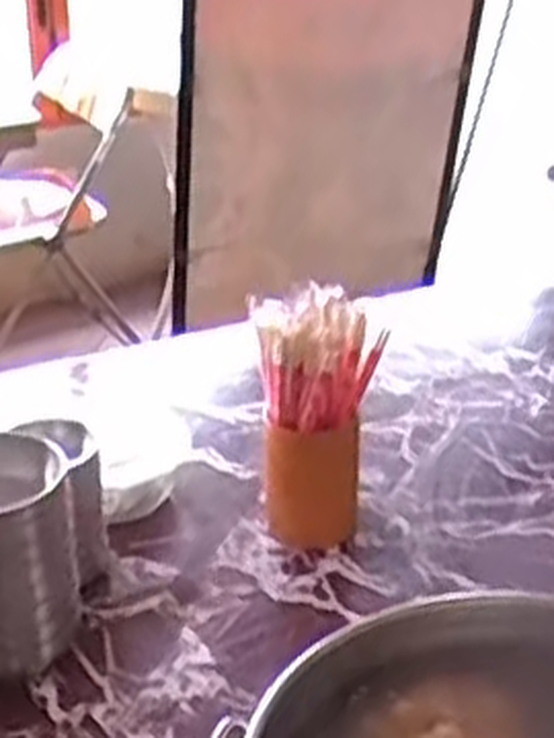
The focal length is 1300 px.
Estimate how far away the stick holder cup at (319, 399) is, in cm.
115.9
